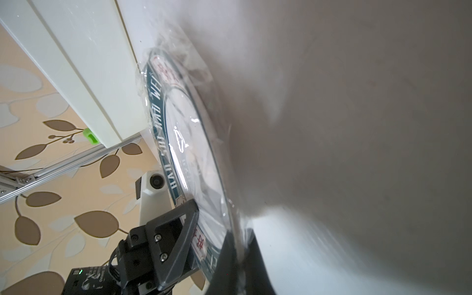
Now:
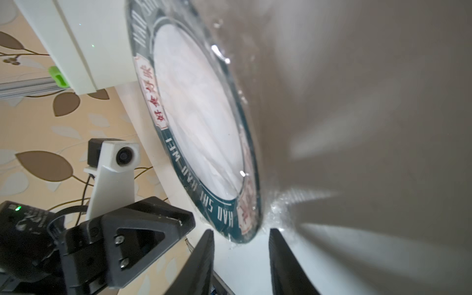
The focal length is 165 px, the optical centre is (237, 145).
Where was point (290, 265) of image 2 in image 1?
on the gripper
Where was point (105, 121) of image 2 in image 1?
[141, 172]
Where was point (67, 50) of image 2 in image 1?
[93, 111]
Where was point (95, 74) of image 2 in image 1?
[117, 126]
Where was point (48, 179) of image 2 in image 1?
[100, 236]
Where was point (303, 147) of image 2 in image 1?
moved
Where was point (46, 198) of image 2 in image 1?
[99, 254]
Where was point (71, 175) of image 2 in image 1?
[118, 228]
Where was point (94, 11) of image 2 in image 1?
[108, 74]
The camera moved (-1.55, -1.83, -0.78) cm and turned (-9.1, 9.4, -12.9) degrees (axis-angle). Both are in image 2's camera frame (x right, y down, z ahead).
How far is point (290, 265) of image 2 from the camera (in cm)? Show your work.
Same point in image 1: it moves with the camera, so can't triangulate
Depth by eye ≈ 6.9 cm
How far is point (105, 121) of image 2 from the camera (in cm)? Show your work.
Same point in image 1: (141, 172)
Lens distortion: small
Corrected for the turn = (141, 172) rotated by (9.1, -9.4, 12.9) degrees = (100, 119)
Parallax in x = 100 - 105 = -5 px, too small to triangulate
Depth by eye ≈ 68.3 cm
